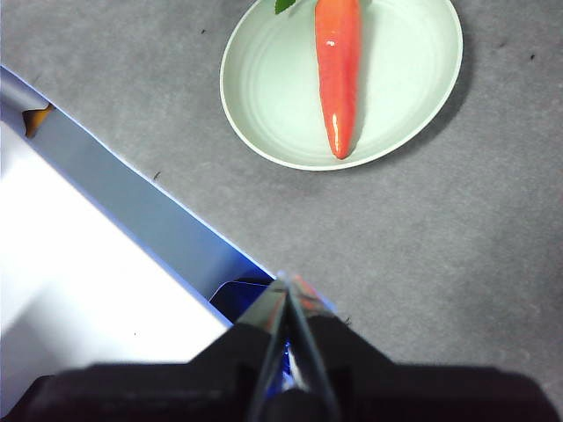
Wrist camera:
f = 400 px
Checking point (336,352) against the plate seen at (264,97), the farther from the camera turns out to be the plate seen at (264,97).
The nearer to the camera, of point (399,160) and the blue-edged white board seen at (106,264), is point (399,160).
In the depth comparison of point (308,379) and point (511,291), the closer one is point (308,379).
The z-distance from the camera to point (280,214) is 325 mm.
The distance from the camera to point (456,63) is 292 mm.
